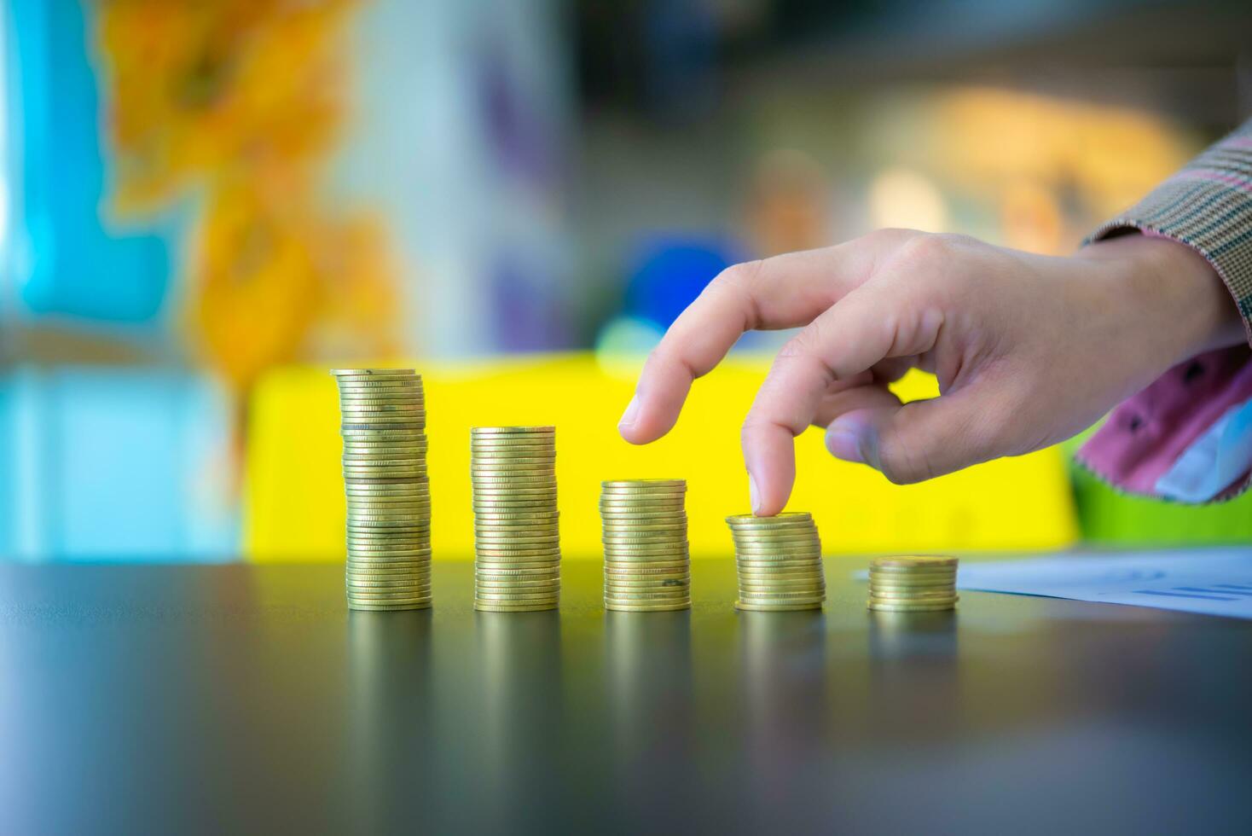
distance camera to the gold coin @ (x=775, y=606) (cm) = 45.9
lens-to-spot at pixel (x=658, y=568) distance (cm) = 46.5
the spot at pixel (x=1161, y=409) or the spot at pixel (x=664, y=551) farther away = spot at pixel (x=1161, y=409)
